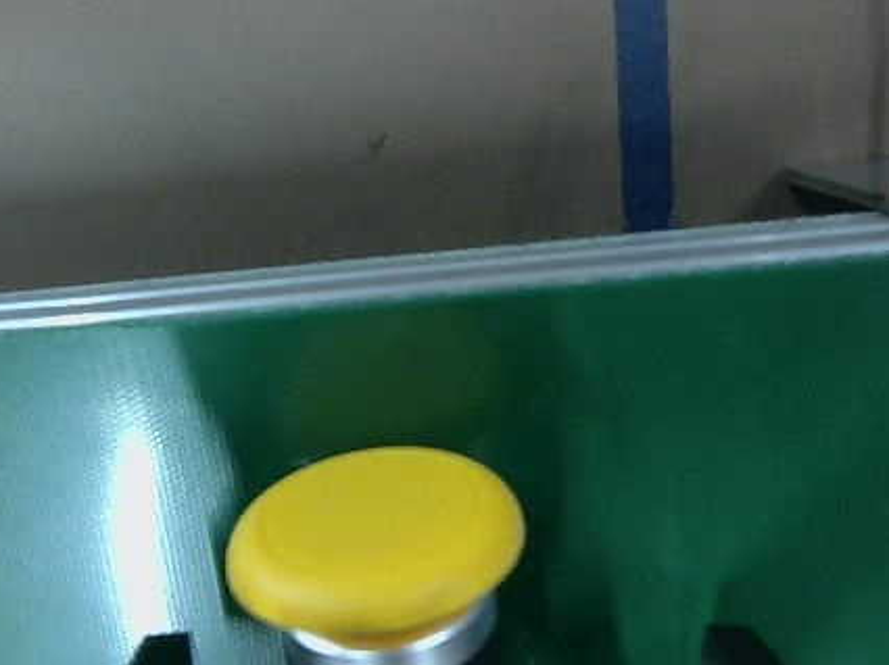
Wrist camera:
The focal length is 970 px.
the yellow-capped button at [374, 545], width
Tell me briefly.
The true width of the yellow-capped button at [374, 545] is 4 centimetres.

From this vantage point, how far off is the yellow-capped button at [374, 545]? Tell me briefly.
From the lens, the yellow-capped button at [374, 545] is about 13 centimetres away.

